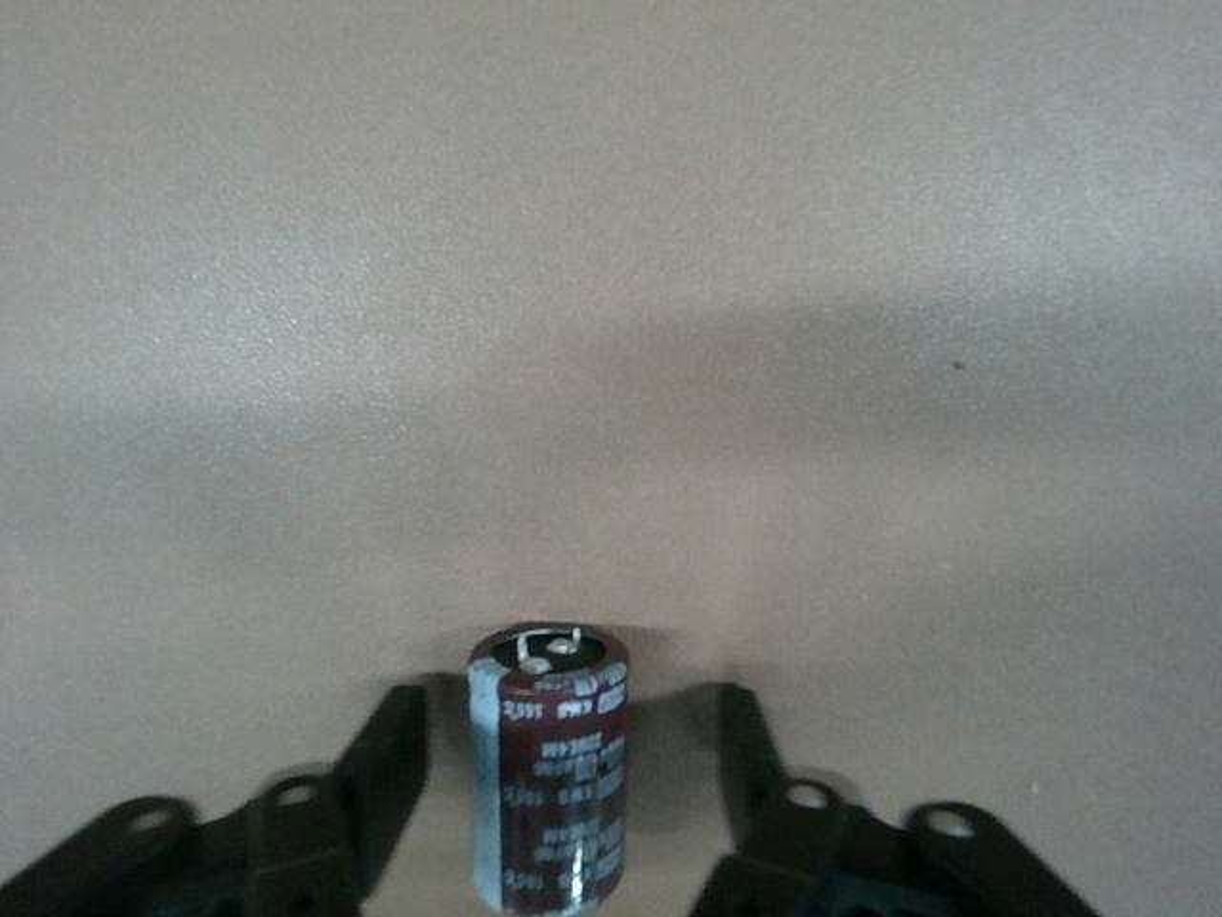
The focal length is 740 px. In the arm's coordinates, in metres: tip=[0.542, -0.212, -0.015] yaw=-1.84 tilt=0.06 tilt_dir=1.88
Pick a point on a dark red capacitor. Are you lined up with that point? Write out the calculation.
Dark red capacitor: pixel (552, 768)
Going straight down, the gripper lands at: (570, 746)
Error right in the image ≈ 0.001 m
Error up in the image ≈ 0.014 m (as if seen from straight overhead; perspective puts the point's pixel below the landing spot)
Image right, in the arm's axes = (cos(yaw), sin(yaw)) = (cos(-1.84), sin(-1.84)) = (-0.266, -0.964)
Image up, in the arm's axes = (-sin(yaw), cos(yaw)) = (0.964, -0.266)
Move = error right × image right + error up × image up = 0.001 × (-0.266, -0.964) + 0.014 × (0.964, -0.266) = (0.013, -0.005) m
Target = tip + move = (0.542, -0.212) + (0.013, -0.005) = (0.555, -0.217) m
Length of the move = √(0.013² + (-0.005)²) = 0.014 m
Lined up (within 0.02 m)? 0.014 < 0.02, so yes
